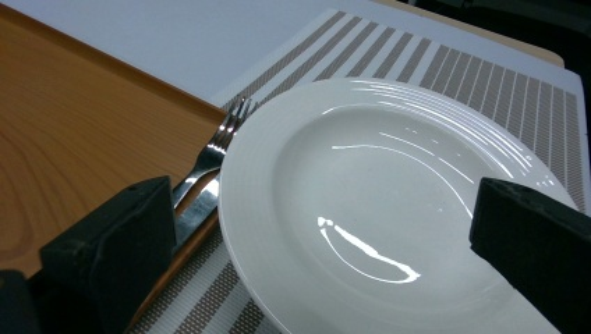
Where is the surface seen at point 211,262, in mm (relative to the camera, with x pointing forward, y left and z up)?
(175, 49, -56)

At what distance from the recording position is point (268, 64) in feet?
1.01

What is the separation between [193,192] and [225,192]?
0.144 ft

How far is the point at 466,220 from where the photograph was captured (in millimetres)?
197

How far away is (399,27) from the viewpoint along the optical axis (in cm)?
38.6

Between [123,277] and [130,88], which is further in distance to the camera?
[130,88]

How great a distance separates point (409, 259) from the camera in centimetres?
18.1

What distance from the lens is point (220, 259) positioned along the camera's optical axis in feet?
0.58

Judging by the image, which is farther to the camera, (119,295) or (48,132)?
(48,132)

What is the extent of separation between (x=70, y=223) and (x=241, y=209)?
10.6cm

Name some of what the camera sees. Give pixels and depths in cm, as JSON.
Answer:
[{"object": "metal fork", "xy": [216, 149], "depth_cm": 21.8}, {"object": "white plate", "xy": [389, 209], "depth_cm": 20.2}, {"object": "brown wooden tray", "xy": [70, 125], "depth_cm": 22.6}]

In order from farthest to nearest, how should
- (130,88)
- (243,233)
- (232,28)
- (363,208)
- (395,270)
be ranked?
1. (232,28)
2. (130,88)
3. (363,208)
4. (395,270)
5. (243,233)

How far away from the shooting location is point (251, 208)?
164 mm

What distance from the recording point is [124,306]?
0.203ft

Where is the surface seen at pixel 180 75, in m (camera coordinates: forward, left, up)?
(0.284, 0.108, 0.086)

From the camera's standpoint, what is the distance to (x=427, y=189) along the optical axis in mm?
213

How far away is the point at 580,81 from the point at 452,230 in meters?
0.31

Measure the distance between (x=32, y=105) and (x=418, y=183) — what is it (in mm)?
302
